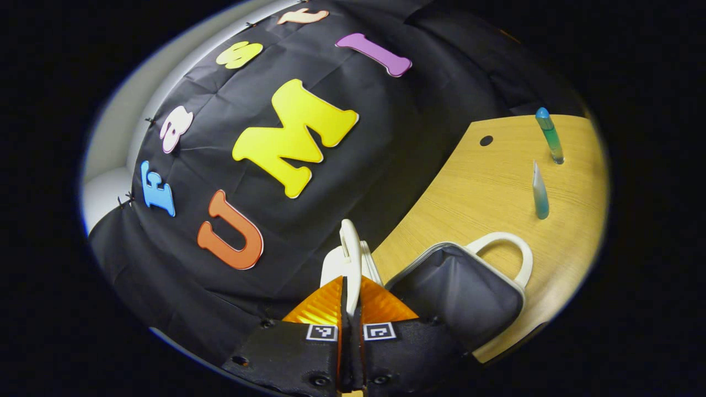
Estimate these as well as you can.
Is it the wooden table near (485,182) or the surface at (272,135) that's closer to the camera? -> the wooden table near (485,182)
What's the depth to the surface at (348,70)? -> 42.5 cm
